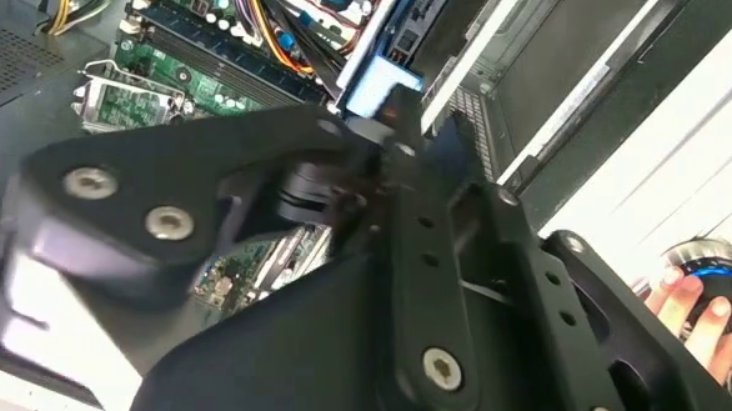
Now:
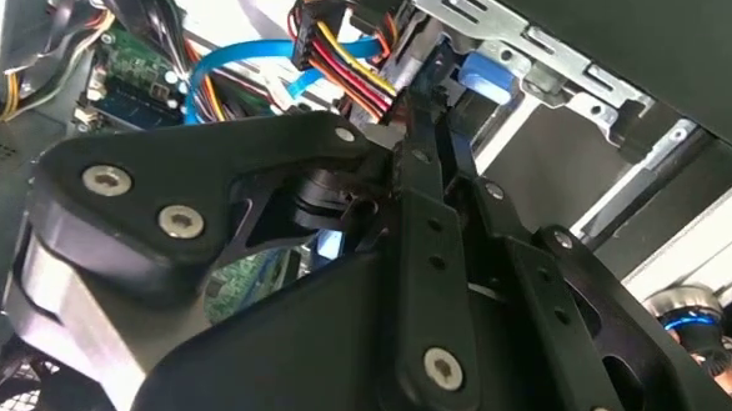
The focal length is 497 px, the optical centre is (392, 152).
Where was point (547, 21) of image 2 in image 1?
out of view
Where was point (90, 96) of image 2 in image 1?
[135, 6]
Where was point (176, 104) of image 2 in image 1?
[215, 18]
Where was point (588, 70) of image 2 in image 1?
out of view
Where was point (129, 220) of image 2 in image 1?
on the gripper
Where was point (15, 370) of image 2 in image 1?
hidden
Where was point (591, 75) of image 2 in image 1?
out of view
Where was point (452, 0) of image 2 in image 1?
out of view
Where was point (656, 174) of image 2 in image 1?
out of view
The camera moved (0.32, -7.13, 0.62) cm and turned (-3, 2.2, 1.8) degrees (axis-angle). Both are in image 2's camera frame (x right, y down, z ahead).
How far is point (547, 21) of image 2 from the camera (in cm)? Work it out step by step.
In image 1: out of view, so can't triangulate
Estimated depth ≈ 12.9 cm
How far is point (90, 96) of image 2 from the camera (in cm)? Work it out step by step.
In image 1: (135, 6)
Lens distortion: small
With the camera's turn undone = (135, 6) rotated by (3, -2.2, -1.8) degrees = (101, -17)
Parallax in y = -17 - 96 = -113 px
Pixels from centre = -17 - 152 = -169 px
Depth = (focal length * move down - pixels from centre * move ahead) / parallax = (497 * (-7.13) - (-169) * 0.62) / (-113) = (-3543.61 - (-104.78)) / (-113) = -3438.83 / (-113) = 30.4 cm
